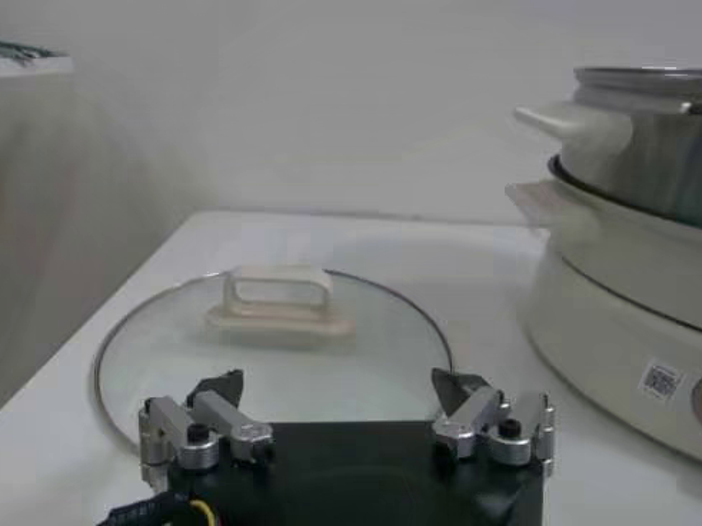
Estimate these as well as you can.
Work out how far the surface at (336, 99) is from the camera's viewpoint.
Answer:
Looks like 0.634 metres.
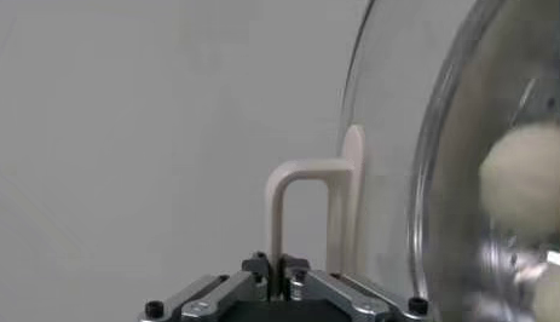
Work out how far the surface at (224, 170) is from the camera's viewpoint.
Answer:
Looks like 0.529 metres.
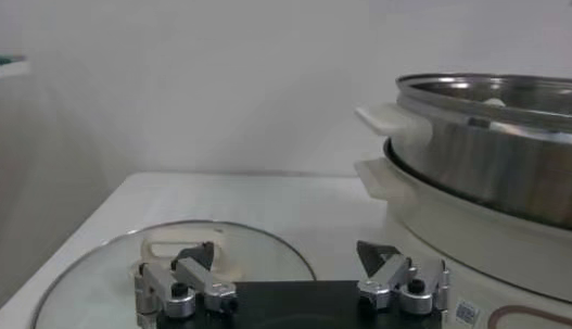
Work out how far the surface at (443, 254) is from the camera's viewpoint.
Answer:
Looks like 0.306 metres.
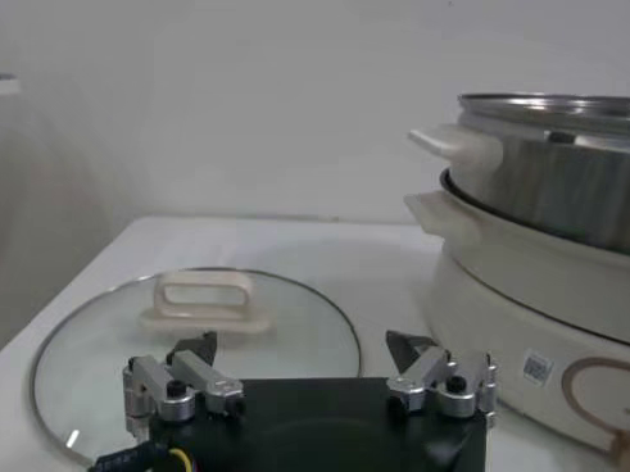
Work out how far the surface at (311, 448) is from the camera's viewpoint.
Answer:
Looks like 0.130 metres.
